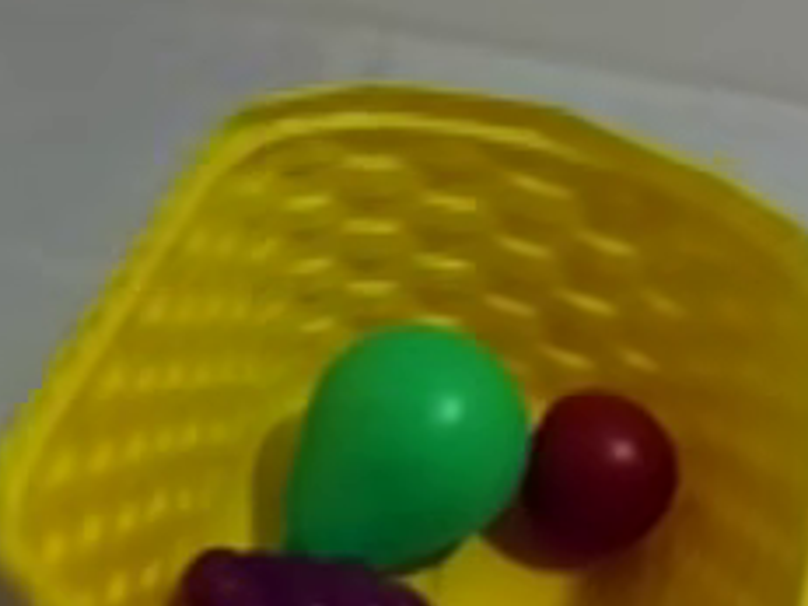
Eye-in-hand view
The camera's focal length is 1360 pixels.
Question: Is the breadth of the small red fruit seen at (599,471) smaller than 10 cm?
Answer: Yes.

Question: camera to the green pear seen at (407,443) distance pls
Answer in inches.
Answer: 15.7 in.

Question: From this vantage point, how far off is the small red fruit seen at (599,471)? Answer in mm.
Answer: 407 mm.

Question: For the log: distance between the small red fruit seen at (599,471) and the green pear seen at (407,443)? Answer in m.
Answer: 0.061 m.

